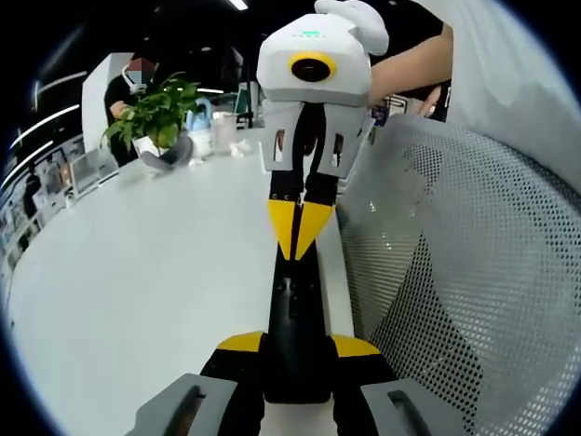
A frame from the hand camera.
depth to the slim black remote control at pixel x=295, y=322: 11.4cm
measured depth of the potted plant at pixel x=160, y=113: 44.6cm
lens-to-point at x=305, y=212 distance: 14.1cm
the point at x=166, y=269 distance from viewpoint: 17.4cm
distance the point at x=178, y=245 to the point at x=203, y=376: 18.8cm
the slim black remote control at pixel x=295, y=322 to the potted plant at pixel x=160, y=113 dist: 65.6cm
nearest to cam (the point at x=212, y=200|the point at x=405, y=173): the point at x=405, y=173
